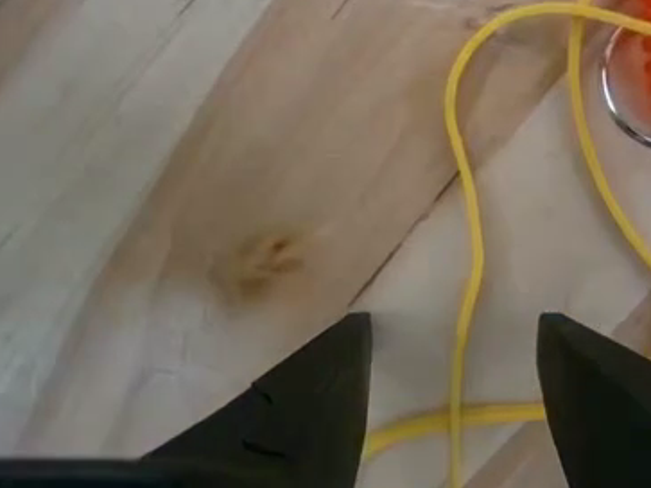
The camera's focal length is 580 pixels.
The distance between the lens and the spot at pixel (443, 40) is 3.4in.
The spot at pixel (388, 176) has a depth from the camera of 3.7in.
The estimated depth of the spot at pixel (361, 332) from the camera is 3.8in.
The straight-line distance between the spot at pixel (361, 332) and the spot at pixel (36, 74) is 2.4in.
